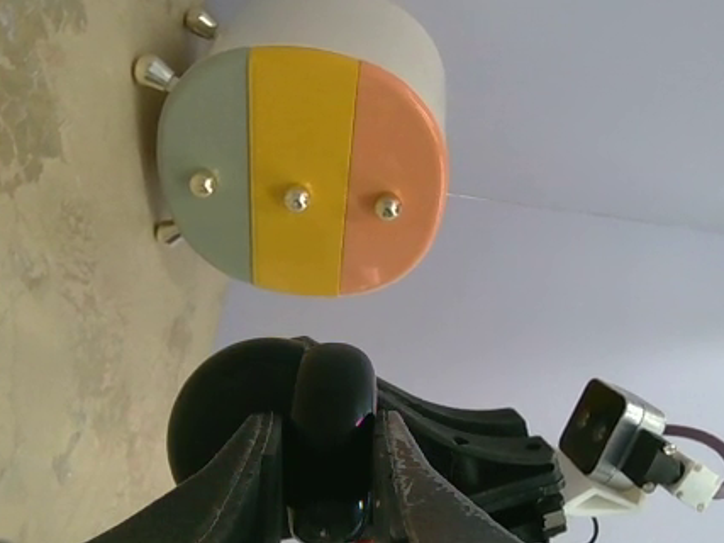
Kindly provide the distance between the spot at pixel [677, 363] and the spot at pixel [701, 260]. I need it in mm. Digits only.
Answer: 166
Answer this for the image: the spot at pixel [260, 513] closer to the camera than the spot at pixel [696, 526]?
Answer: yes
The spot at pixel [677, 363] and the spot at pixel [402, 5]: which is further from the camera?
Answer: spot at pixel [677, 363]
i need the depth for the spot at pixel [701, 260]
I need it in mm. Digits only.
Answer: 980
